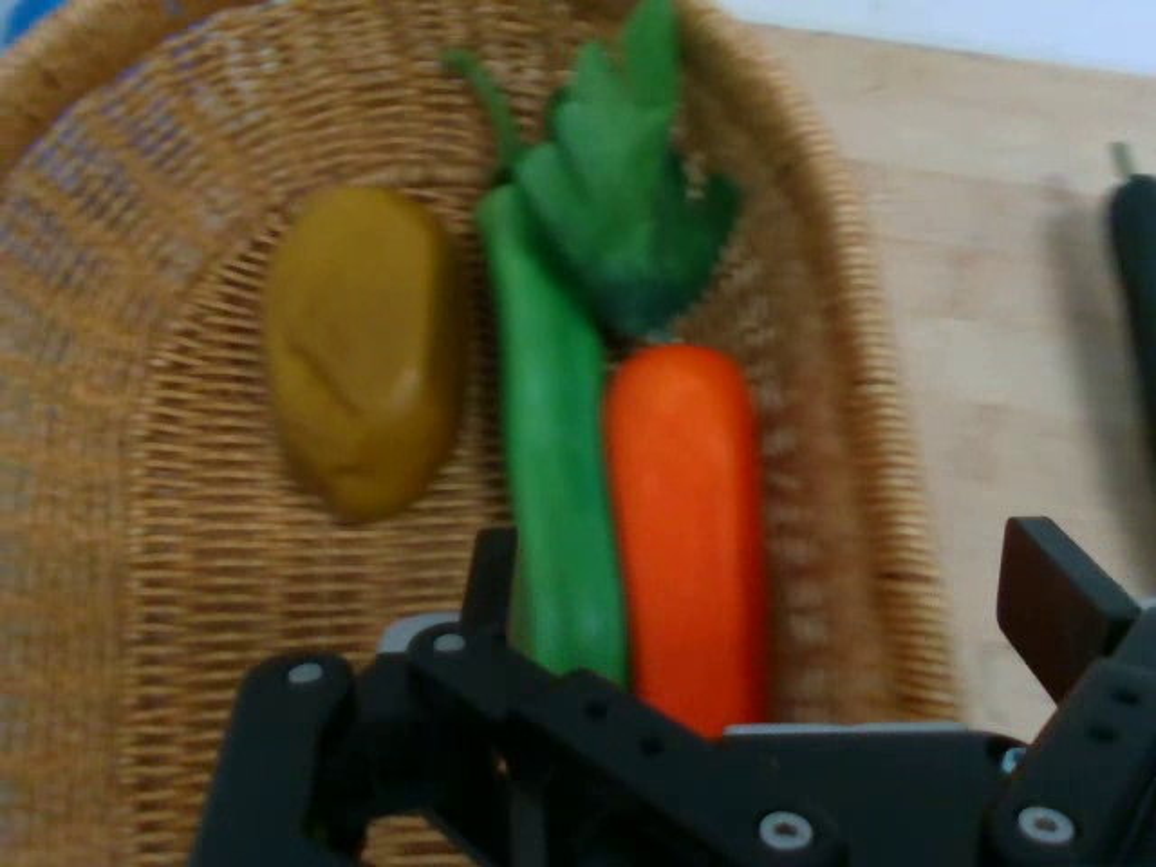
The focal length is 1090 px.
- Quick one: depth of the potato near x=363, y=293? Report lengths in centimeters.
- The depth is 29.1 cm.
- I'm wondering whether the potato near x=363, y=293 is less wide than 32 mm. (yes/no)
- No.
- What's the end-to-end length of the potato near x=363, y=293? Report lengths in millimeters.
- It's 93 mm long.
